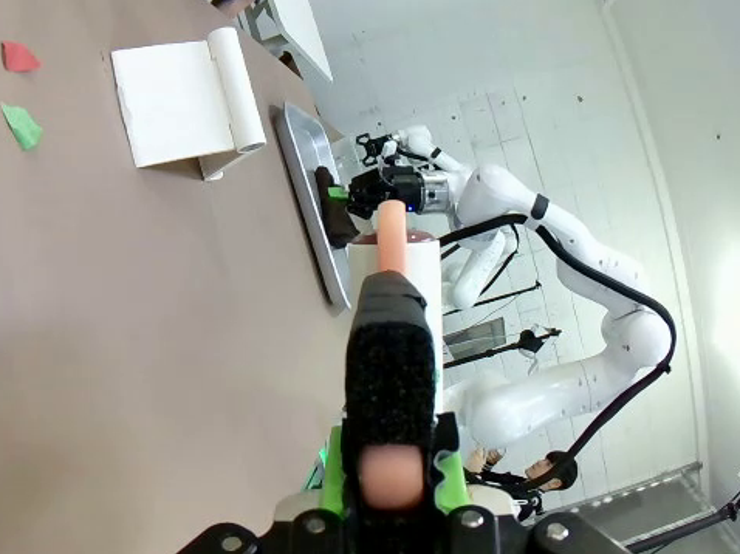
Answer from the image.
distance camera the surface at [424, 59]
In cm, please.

400.3 cm.

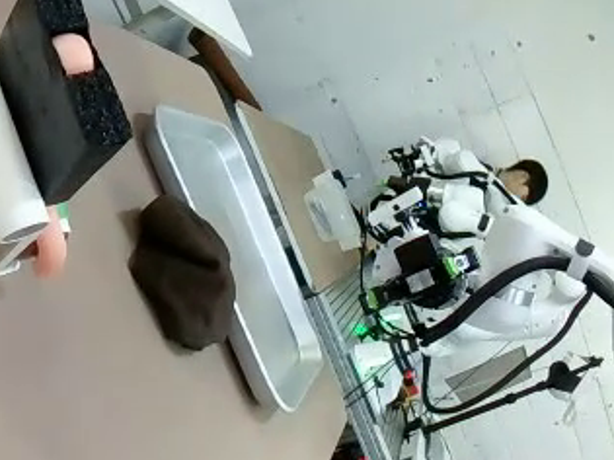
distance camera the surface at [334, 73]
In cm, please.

399.5 cm.

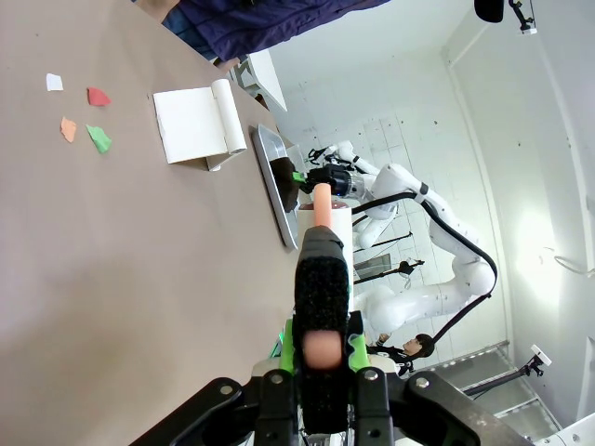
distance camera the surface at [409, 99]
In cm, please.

390.6 cm.

